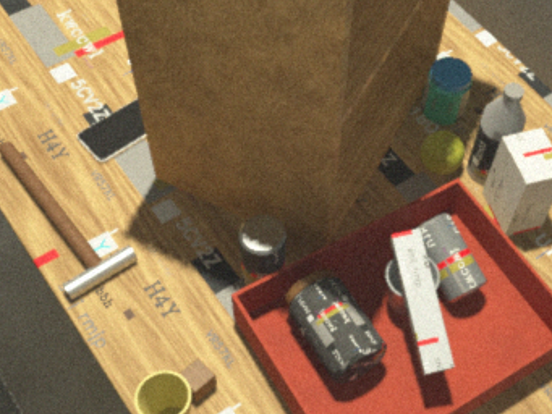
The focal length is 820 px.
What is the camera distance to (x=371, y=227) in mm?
1223

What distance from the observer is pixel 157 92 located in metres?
1.16

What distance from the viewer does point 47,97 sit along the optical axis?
1.46 metres

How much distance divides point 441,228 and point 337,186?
20.7 cm

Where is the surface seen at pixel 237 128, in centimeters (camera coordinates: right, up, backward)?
(-5.2, 10.6, -113.0)

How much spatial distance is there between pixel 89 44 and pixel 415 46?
58.0 centimetres

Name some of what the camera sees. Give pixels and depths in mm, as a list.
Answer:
- can (450,257): 1185 mm
- box (523,181): 1180 mm
- bottle (494,130): 1237 mm
- phone (114,133): 1403 mm

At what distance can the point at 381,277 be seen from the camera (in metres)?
1.25

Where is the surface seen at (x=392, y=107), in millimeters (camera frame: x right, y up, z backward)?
(202, 173, -1422)

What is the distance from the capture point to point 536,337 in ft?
3.93

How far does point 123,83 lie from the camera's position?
1474mm

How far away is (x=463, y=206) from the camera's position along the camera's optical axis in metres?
1.28

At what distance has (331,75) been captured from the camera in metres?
0.94

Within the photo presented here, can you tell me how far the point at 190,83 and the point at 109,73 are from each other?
42.7 centimetres
